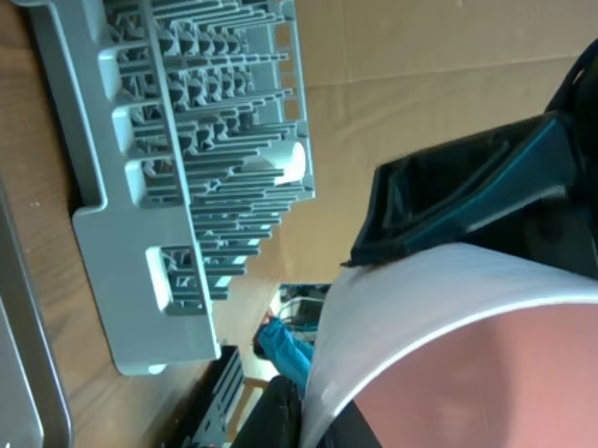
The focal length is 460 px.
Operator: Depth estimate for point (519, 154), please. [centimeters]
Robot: around 12.8cm
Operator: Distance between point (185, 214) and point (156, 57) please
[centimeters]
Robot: around 11.3cm
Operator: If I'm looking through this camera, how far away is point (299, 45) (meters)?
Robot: around 0.833m
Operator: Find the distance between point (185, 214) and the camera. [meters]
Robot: around 0.353m
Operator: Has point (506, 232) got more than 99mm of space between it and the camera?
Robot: yes
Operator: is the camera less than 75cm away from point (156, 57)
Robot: yes
